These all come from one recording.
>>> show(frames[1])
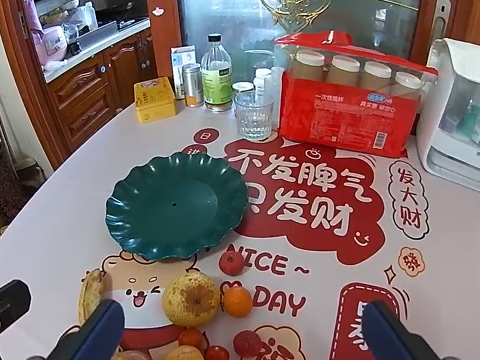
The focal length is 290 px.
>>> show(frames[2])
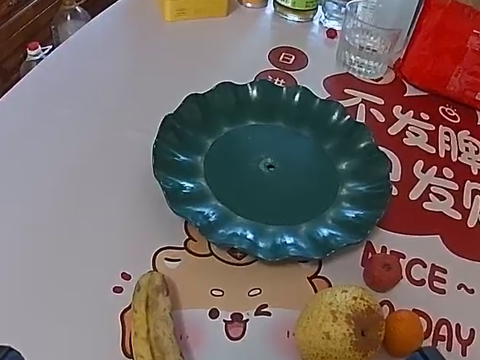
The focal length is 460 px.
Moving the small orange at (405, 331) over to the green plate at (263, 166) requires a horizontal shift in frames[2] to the left.
